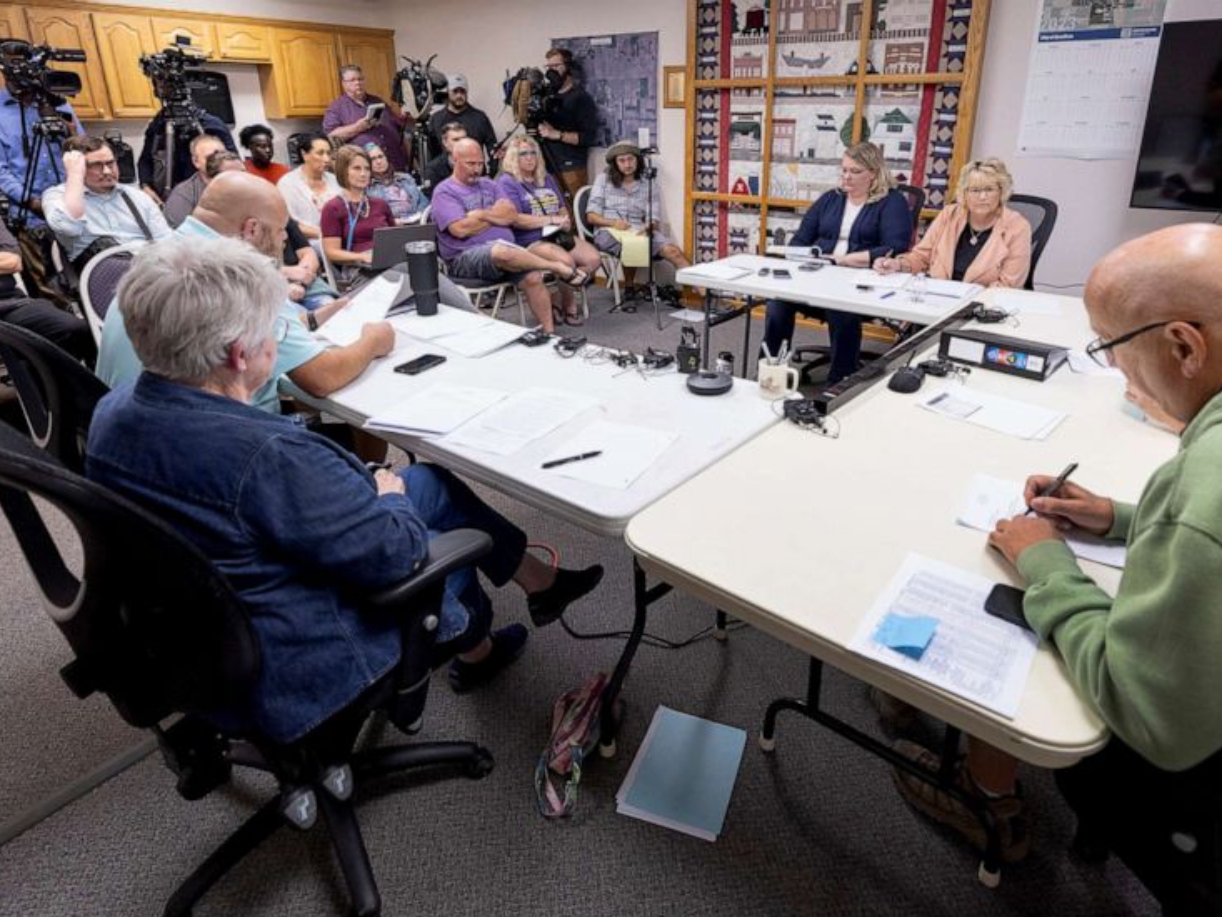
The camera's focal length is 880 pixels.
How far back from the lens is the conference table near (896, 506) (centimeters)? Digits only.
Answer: 142.1
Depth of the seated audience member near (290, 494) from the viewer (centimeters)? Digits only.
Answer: 120.2
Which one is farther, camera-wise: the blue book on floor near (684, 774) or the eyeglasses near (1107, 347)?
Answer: blue book on floor
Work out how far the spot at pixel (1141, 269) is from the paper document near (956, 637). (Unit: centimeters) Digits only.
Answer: 49.7
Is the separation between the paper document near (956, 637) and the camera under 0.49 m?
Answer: no
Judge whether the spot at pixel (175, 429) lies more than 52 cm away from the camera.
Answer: yes
